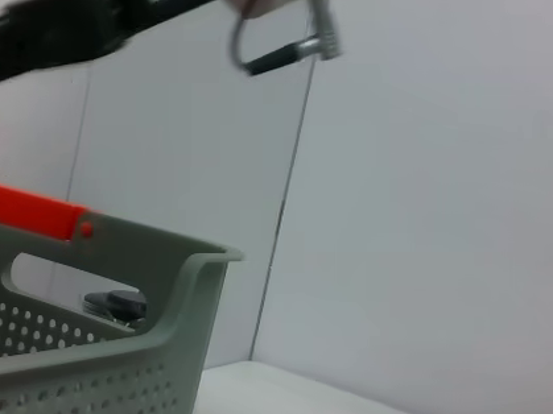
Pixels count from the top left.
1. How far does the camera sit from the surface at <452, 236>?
36.7 in
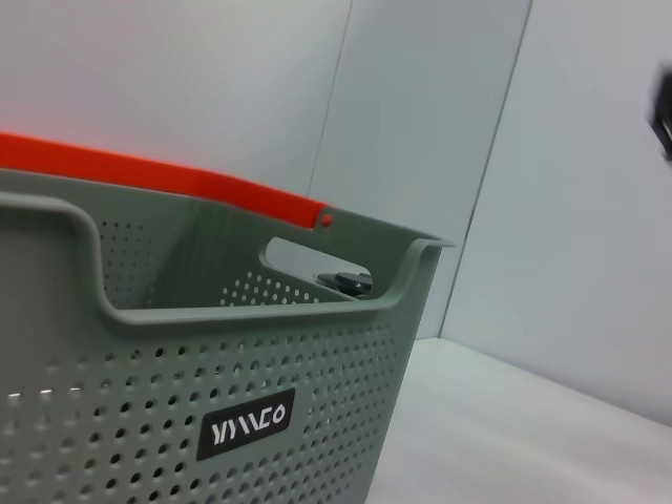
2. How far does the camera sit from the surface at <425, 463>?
21.6 in
